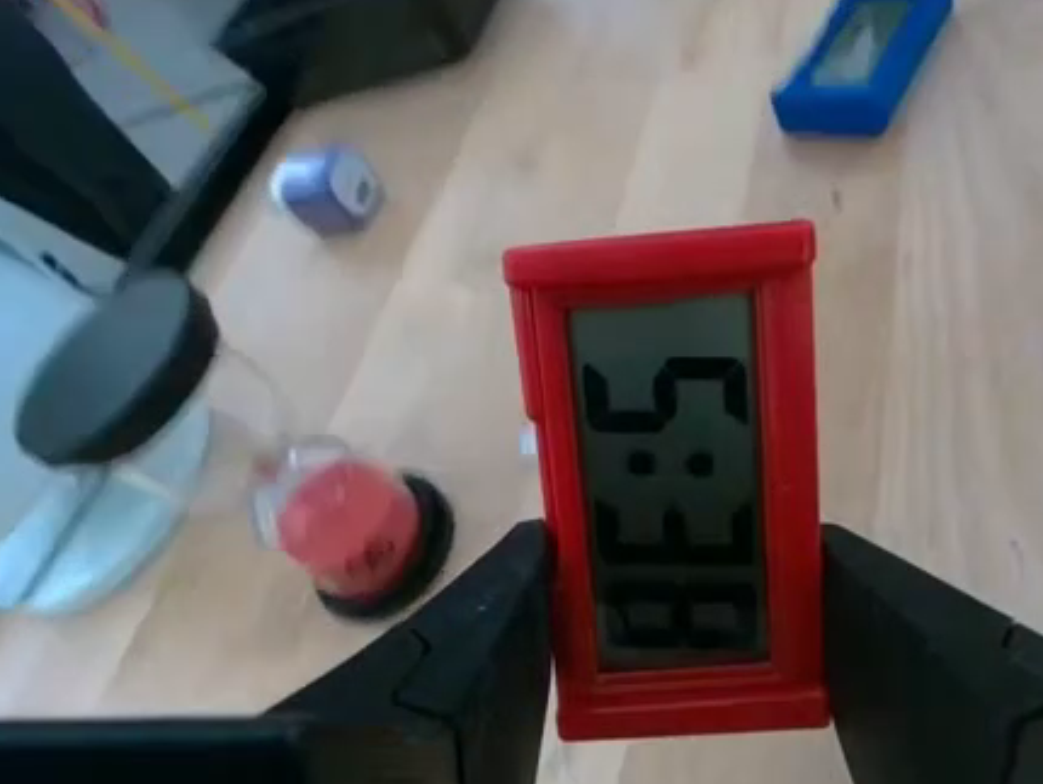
how long the small red digital clock is? Tell me briefly.
Answer:
About 5.8 cm.
Determine the physical width of the small red digital clock. Answer in a sentence.
Answer:
It measures about 3.1 cm.
What's the range from the camera to the small red digital clock? Tell me briefly.
Answer:
About 9.0 cm from the camera.
